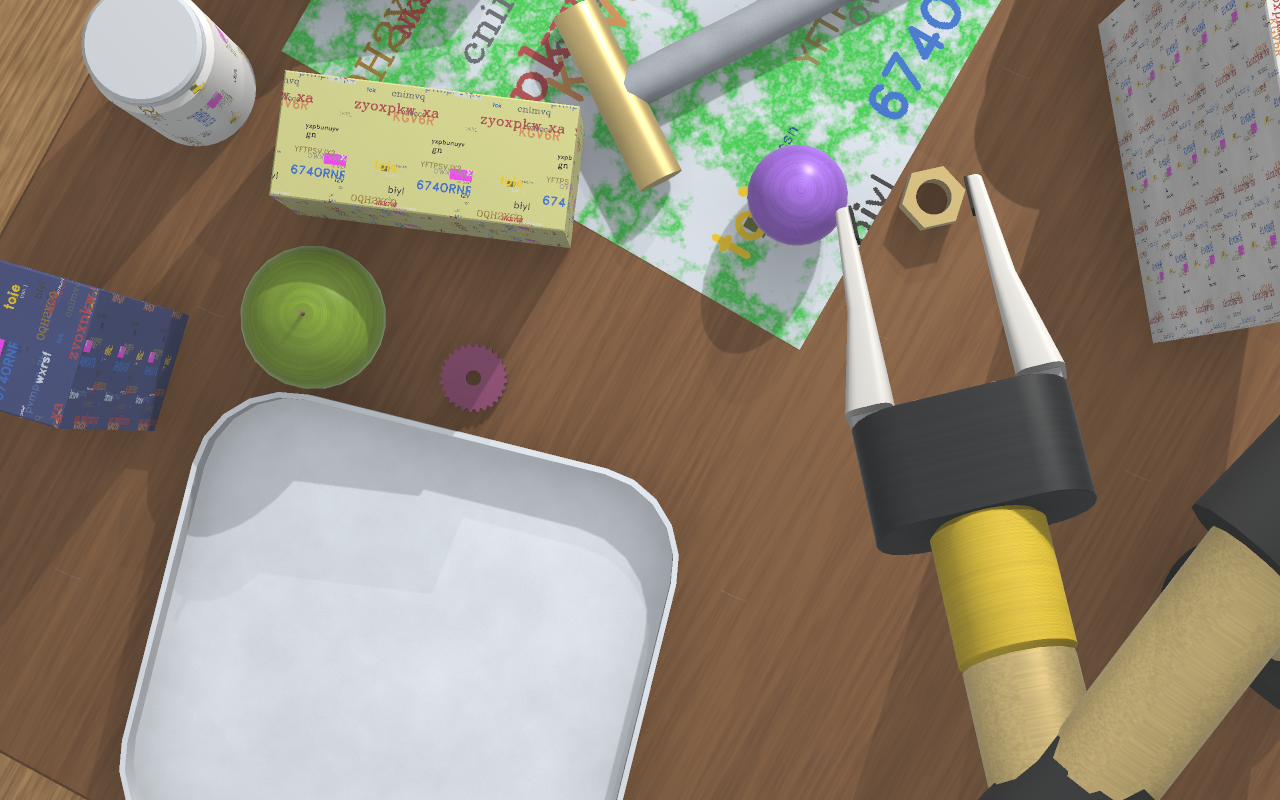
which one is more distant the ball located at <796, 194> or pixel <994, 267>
the ball located at <796, 194>
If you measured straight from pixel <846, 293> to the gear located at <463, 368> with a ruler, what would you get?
32.7 centimeters
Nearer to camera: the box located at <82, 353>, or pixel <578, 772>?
the box located at <82, 353>
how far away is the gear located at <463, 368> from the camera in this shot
122.0 centimeters
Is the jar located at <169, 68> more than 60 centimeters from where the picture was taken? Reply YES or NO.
YES
